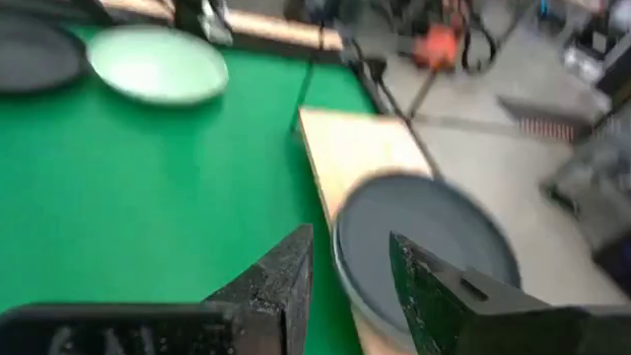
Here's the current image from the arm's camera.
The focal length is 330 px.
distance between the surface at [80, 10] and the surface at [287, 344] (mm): 671
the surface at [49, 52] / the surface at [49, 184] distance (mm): 237
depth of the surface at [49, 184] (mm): 330
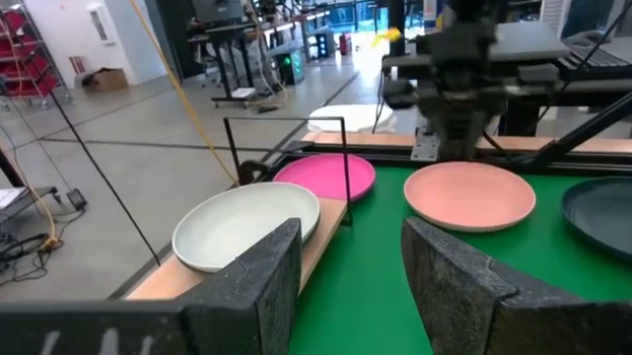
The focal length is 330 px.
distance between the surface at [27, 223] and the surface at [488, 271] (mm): 3273
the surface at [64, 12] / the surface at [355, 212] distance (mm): 6990
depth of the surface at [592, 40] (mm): 1040
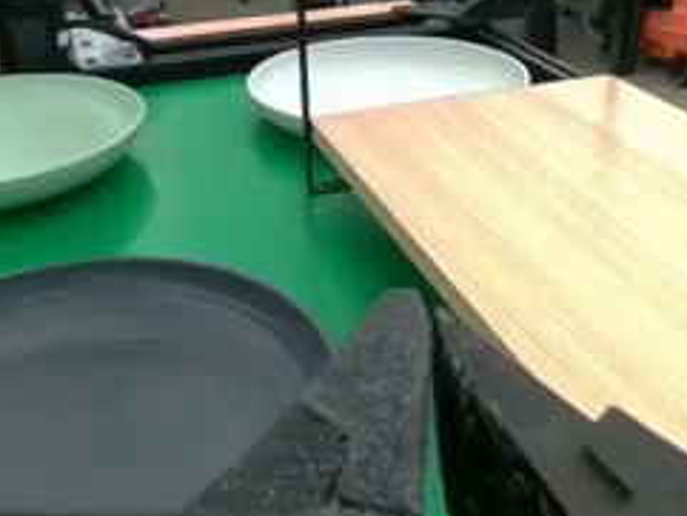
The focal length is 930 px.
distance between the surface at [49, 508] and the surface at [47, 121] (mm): 354
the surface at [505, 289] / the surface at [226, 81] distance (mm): 416
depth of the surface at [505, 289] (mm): 327
